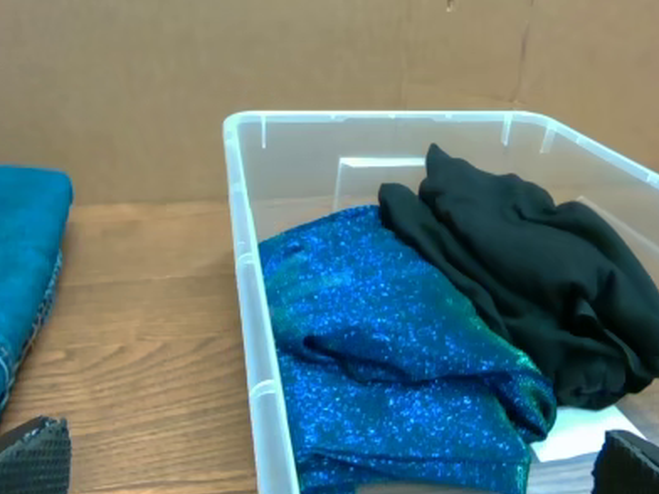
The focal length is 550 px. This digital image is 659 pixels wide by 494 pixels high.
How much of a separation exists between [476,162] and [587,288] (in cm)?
19.4

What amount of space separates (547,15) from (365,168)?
32.2 cm

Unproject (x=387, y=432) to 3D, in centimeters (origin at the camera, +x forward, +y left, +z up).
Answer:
(26.3, -2.8, -9.0)

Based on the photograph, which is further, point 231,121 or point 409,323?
point 231,121

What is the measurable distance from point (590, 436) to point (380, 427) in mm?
150

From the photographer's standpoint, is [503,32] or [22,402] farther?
[503,32]

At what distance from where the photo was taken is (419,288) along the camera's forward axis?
0.324m

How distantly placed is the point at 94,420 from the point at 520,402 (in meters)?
0.242

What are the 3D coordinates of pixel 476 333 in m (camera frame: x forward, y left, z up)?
(0.293, -0.079, -0.047)

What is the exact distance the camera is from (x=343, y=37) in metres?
0.566

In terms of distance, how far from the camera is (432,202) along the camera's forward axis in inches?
16.11

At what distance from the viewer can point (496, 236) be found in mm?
356

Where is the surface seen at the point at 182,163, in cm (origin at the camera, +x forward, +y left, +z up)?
(59.0, 15.8, 9.0)

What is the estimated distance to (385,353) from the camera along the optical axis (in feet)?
0.934

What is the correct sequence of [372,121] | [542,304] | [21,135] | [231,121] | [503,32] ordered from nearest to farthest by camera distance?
[542,304]
[231,121]
[372,121]
[21,135]
[503,32]

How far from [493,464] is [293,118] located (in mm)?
285

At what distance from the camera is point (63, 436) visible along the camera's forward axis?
9.3cm

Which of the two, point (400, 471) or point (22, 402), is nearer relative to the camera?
point (400, 471)

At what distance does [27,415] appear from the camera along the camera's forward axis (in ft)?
1.050

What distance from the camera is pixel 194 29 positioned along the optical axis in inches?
20.89

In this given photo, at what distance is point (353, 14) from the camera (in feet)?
1.826

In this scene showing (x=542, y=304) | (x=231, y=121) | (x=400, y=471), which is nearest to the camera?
(x=400, y=471)

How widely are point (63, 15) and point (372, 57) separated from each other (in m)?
0.301
